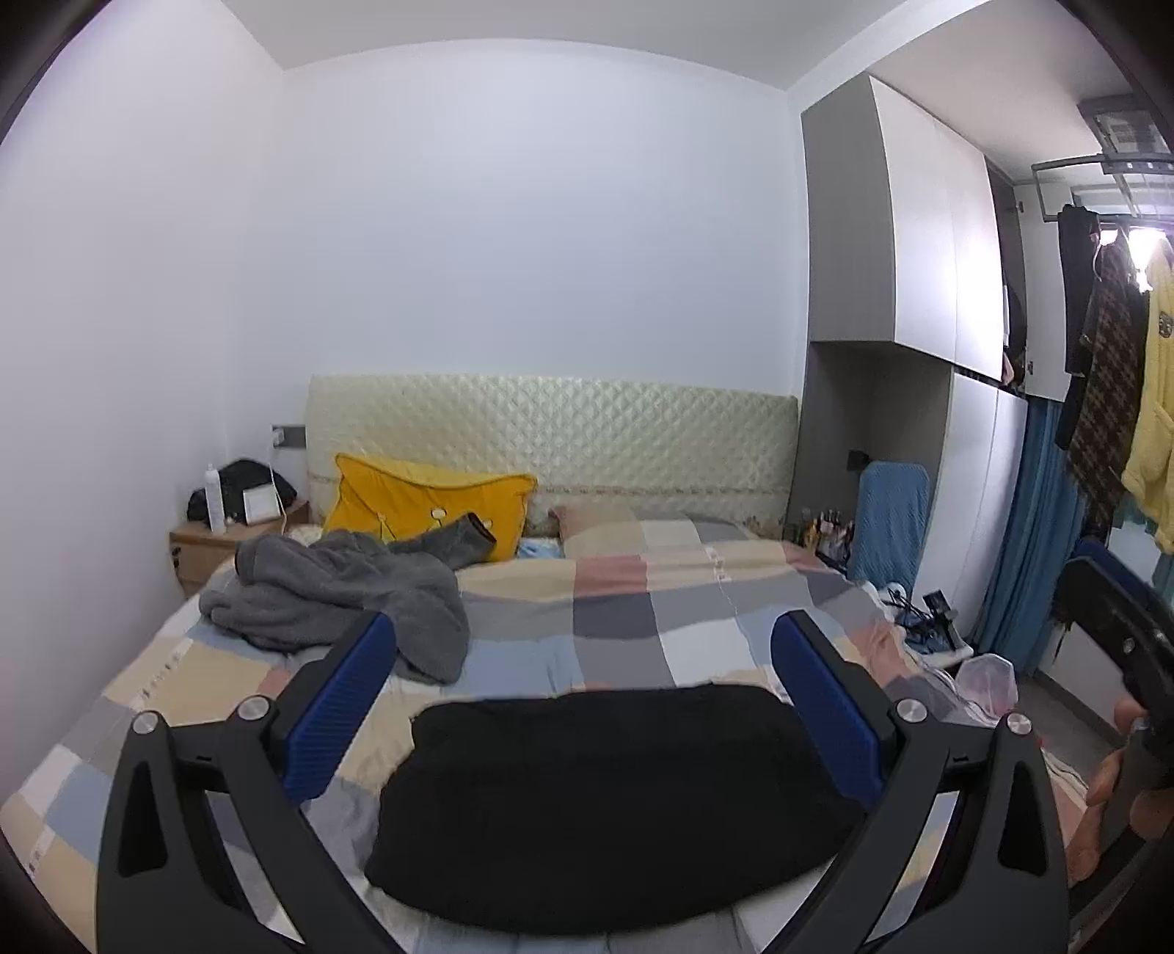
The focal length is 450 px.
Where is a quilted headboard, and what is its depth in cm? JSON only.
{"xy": [715, 452], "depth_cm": 152.1}
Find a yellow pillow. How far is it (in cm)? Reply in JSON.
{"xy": [389, 498], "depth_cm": 127.7}
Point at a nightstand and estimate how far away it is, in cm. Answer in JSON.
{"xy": [197, 551], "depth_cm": 104.5}
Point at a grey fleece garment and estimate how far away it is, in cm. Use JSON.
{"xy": [291, 597], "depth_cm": 78.0}
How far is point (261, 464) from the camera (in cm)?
139.4
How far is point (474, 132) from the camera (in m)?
1.245
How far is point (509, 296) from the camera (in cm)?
141.4
